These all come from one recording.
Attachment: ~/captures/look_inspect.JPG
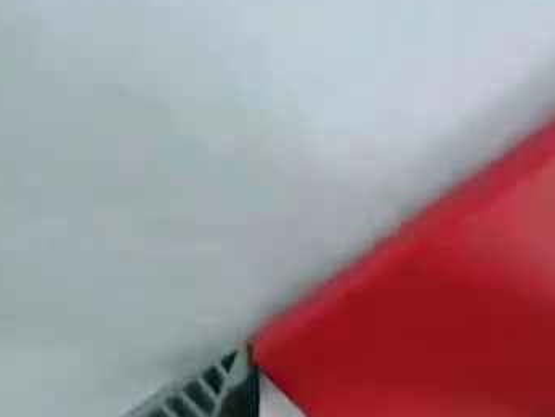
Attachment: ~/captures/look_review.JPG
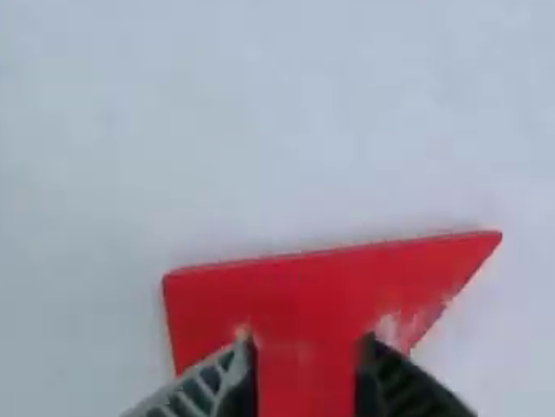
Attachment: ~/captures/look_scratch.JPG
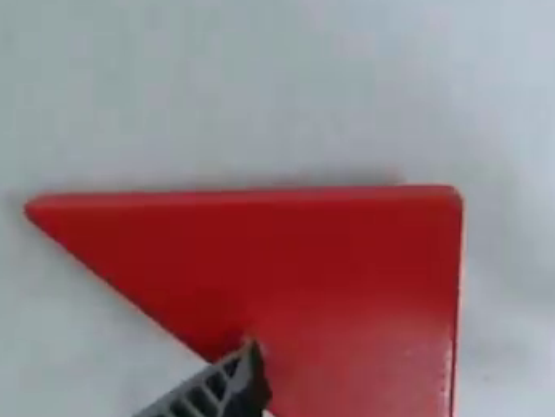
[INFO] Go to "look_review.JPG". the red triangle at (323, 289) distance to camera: 6 inches.
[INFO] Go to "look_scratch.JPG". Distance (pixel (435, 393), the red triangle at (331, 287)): 1 inch.
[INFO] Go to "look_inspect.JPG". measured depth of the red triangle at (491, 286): 4 inches.
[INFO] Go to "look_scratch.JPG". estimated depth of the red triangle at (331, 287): 5 inches.
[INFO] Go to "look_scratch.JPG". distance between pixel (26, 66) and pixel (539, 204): 4 inches.
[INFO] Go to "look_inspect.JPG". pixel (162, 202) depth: 4 inches.
